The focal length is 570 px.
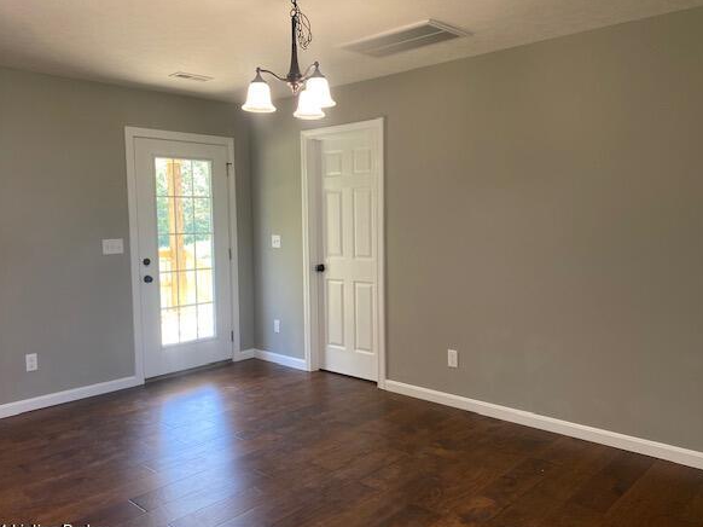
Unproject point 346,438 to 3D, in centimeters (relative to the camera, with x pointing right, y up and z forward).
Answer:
(-4, -112, 368)

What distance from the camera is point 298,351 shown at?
5351mm

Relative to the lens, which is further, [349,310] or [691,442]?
[349,310]

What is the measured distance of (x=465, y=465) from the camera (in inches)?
128

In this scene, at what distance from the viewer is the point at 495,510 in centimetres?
276

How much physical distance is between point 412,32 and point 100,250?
9.66 feet

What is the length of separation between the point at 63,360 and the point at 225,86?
99.5 inches

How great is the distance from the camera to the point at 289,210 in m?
5.33

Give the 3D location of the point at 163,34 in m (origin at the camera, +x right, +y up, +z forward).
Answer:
(-1.10, 1.34, 3.35)

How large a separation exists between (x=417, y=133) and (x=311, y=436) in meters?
2.31

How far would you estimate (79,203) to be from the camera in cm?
444

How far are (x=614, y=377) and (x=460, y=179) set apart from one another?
163cm

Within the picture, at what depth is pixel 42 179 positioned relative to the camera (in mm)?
4233

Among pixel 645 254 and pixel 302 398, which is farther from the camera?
pixel 302 398

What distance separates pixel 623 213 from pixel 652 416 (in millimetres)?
1185

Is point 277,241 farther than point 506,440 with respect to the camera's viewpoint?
Yes

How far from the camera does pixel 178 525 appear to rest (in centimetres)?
263

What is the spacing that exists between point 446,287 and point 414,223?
55 cm

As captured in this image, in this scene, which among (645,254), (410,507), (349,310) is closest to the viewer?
(410,507)

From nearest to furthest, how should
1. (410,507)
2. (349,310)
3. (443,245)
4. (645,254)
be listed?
(410,507), (645,254), (443,245), (349,310)

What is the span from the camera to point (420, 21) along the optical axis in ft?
10.6

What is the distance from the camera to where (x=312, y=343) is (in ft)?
17.1

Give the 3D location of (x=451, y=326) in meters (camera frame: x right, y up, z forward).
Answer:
(0.73, -0.47, 4.23)
